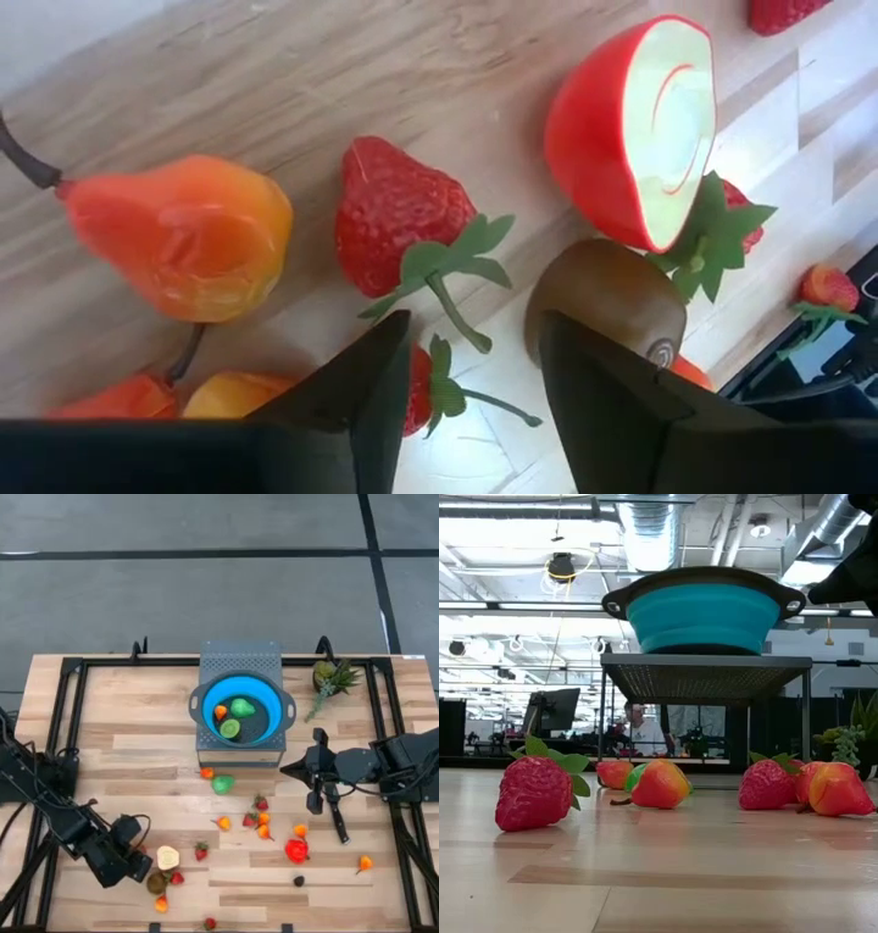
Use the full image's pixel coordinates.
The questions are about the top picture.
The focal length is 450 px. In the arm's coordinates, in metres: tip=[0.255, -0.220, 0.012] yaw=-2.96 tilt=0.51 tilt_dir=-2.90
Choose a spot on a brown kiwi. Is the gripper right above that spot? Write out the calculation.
Brown kiwi: pixel (604, 295)
Where the gripper would land: (446, 301)
Gap right in the image ≈ 0.040 m
Gap up in the image ≈ 0.001 m
Image right, in the arm's axes = (cos(yaw), sin(yaw)) = (cos(-2.96), sin(-2.96)) = (-0.984, -0.181)
Image up, in the arm's axes = (-sin(yaw), cos(yaw)) = (0.181, -0.984)
Move = gap right × image right + gap up × image up = 0.040 × (-0.984, -0.181) + 0.001 × (0.181, -0.984) = (-0.039, -0.008) m
Target = tip + move = (0.255, -0.220) + (-0.039, -0.008) = (0.216, -0.228) m
Length of the move = √((-0.039)² + (-0.008)²) = 0.040 m
Lined up (within 0.02 m)? 0.040 ≥ 0.02, so no
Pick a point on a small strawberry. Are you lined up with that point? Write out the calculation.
Small strawberry: pixel (423, 392)
Where the gripper would land: (446, 301)
Gap right in the image ≈ -0.016 m
Gap up in the image ≈ -0.013 m
Image right, in the arm's axes = (cos(yaw), sin(yaw)) = (cos(-2.96), sin(-2.96)) = (-0.984, -0.181)
Image up, in the arm's axes = (-sin(yaw), cos(yaw)) = (0.181, -0.984)
Move = gap right × image right + gap up × image up = -0.016 × (-0.984, -0.181) + (-0.013) × (0.181, -0.984) = (0.013, 0.016) m
Target = tip + move = (0.255, -0.220) + (0.013, 0.016) = (0.268, -0.204) m
Length of the move = √(0.013² + 0.016²) = 0.021 m
Lined up (within 0.02 m)? 0.021 ≥ 0.02, so no
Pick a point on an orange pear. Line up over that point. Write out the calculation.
Orange pear: pixel (187, 232)
Where the gripper would land: (446, 301)
Gap right in the image ≈ -0.059 m
Gap up in the image ≈ 0.034 m
Image right, in the arm's axes = (cos(yaw), sin(yaw)) = (cos(-2.96), sin(-2.96)) = (-0.984, -0.181)
Image up, in the arm's axes = (-sin(yaw), cos(yaw)) = (0.181, -0.984)
Move = gap right × image right + gap up × image up = -0.059 × (-0.984, -0.181) + 0.034 × (0.181, -0.984) = (0.064, -0.023) m
Target = tip + move = (0.255, -0.220) + (0.064, -0.023) = (0.319, -0.243) m
Length of the move = √(0.064² + (-0.023)²) = 0.068 m
Lined up before the move (within 0.02 m)? 0.068 ≥ 0.02, so no
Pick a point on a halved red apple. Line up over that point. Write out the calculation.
Halved red apple: pixel (631, 125)
Where the gripper would land: (446, 301)
Gap right in the image ≈ 0.024 m
Gap up in the image ≈ 0.048 m
Image right, in the arm's axes = (cos(yaw), sin(yaw)) = (cos(-2.96), sin(-2.96)) = (-0.984, -0.181)
Image up, in the arm's axes = (-sin(yaw), cos(yaw)) = (0.181, -0.984)
Move = gap right × image right + gap up × image up = 0.024 × (-0.984, -0.181) + 0.048 × (0.181, -0.984) = (-0.015, -0.052) m
Target = tip + move = (0.255, -0.220) + (-0.015, -0.052) = (0.240, -0.272) m
Length of the move = √((-0.015)² + (-0.052)²) = 0.054 m
Lined up before the move (within 0.02 m)? 0.054 ≥ 0.02, so no
